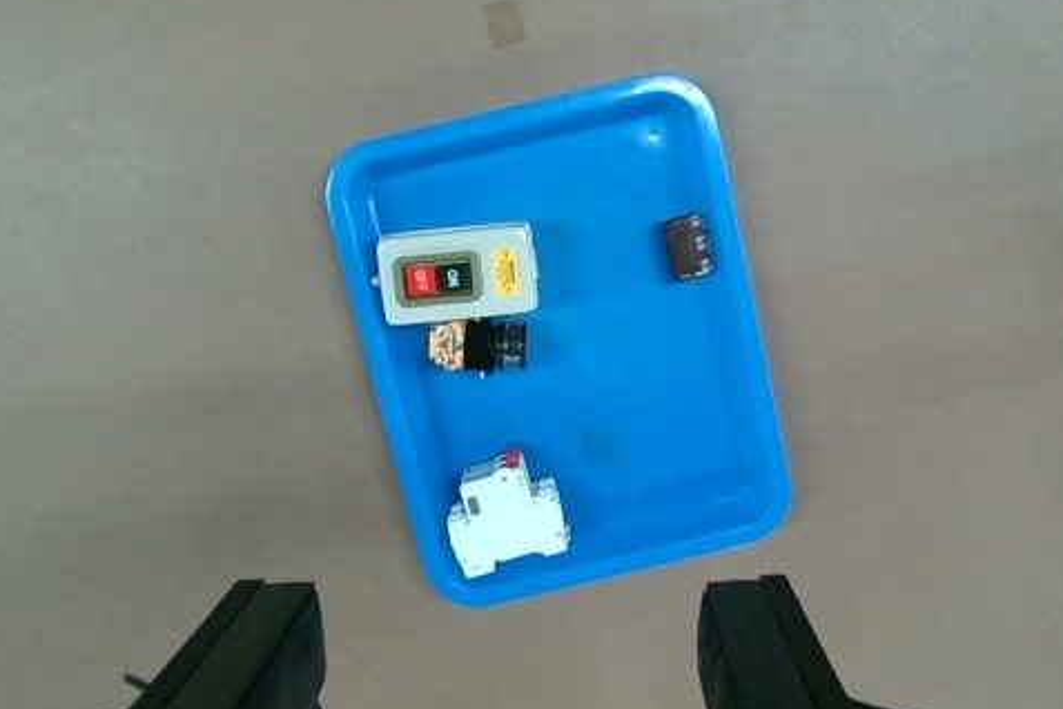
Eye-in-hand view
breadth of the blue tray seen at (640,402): 26 cm
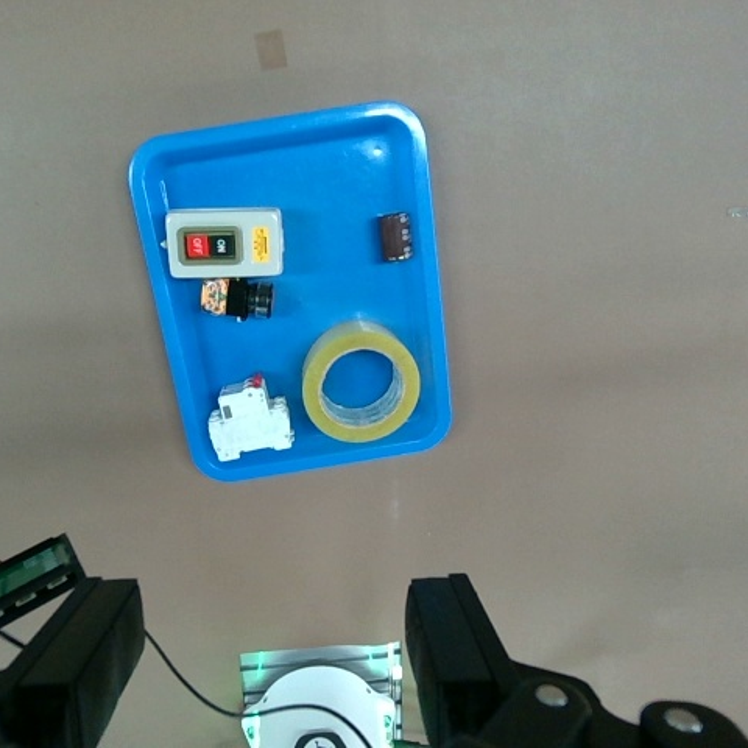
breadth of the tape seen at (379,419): 11 cm
